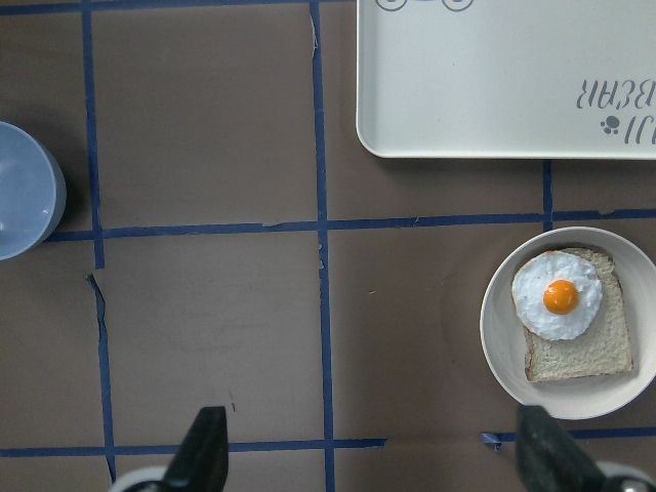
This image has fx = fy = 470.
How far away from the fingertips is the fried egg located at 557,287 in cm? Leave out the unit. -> 38.3
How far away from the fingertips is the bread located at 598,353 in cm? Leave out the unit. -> 43.1
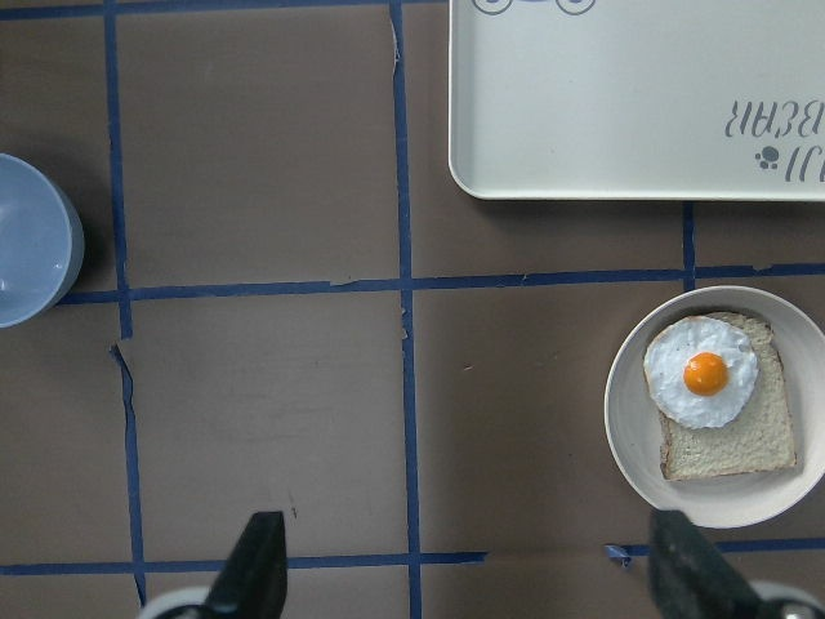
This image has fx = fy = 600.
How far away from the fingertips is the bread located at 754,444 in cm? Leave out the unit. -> 43.2
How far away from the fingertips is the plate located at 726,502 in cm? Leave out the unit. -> 43.8
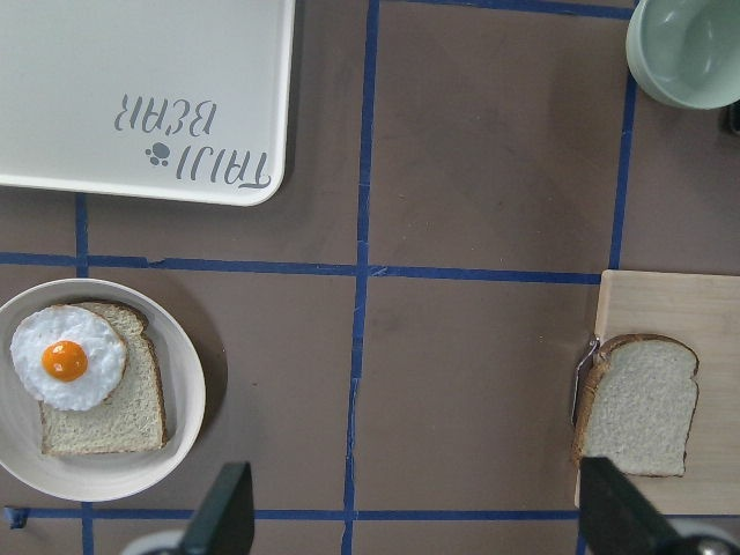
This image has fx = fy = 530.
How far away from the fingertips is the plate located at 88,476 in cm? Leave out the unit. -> 43.8
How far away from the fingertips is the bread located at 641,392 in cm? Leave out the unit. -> 41.0
